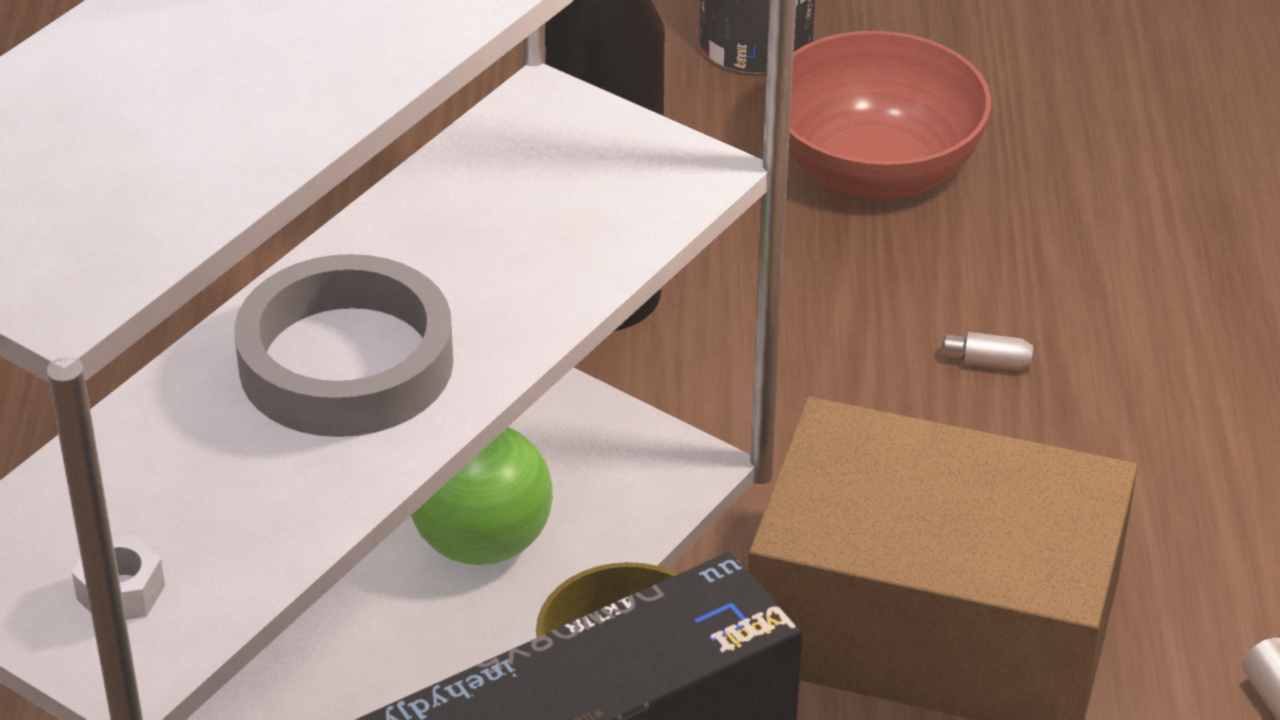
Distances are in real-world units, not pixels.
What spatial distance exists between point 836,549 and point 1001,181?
0.426 metres

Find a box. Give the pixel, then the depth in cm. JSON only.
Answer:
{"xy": [944, 562], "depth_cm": 139.4}

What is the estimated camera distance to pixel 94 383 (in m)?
1.613

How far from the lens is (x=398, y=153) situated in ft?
5.810

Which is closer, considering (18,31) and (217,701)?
(217,701)

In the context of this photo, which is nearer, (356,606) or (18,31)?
(356,606)

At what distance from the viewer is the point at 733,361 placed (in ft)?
5.347

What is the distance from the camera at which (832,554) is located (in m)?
1.398

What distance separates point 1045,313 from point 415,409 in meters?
0.514

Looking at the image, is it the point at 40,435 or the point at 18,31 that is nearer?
the point at 40,435

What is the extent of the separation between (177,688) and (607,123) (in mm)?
415

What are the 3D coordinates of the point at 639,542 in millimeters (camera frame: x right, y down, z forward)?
(0, 96, 1506)

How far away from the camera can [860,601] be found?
4.589 ft

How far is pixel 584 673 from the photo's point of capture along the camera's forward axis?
1079 millimetres

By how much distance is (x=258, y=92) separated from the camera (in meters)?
1.120

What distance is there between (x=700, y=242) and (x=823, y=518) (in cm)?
15.3

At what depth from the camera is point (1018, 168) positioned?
1.763 meters

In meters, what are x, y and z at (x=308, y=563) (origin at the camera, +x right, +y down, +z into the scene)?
(-0.141, 0.086, 1.212)
